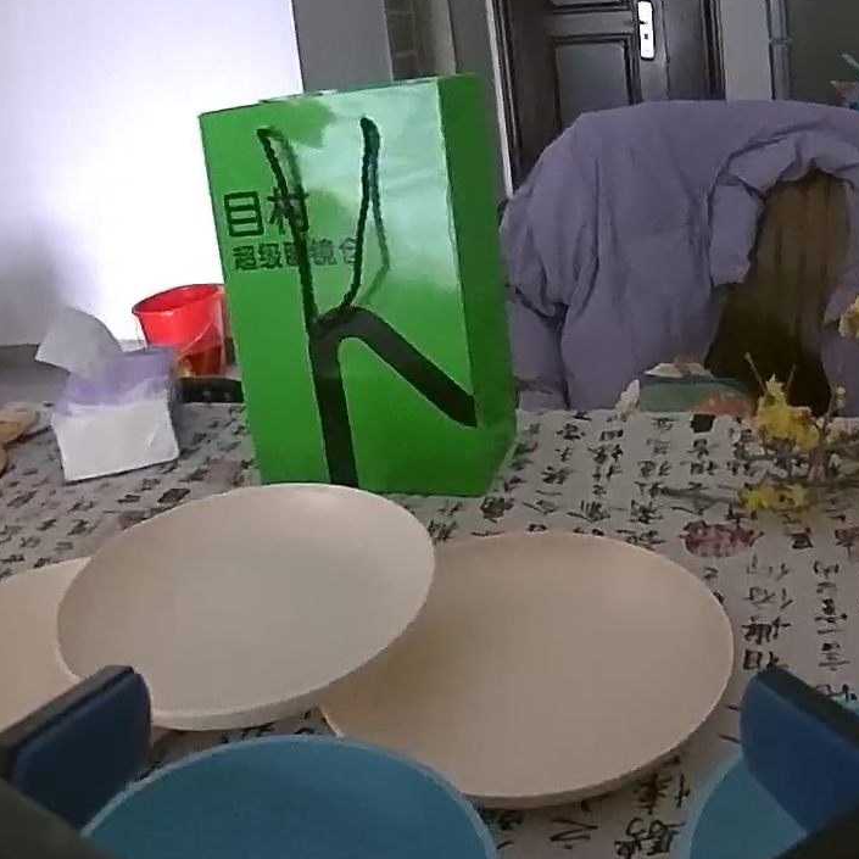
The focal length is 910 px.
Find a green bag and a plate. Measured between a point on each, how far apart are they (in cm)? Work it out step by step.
Green bag: pixel (355, 206), depth ≈ 55.8 cm
Plate: pixel (246, 602), depth ≈ 49.5 cm
Offset across the image ≈ 24.6 cm
Depth offset = 55.8 - 49.5 = 6.3 cm
Total distance = √(offset across the image² + depth offset²) = √(24.6² + 6.3²) = 25.4 cm
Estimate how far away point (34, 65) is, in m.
2.939
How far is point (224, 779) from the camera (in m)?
0.318
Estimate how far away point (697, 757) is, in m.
0.385
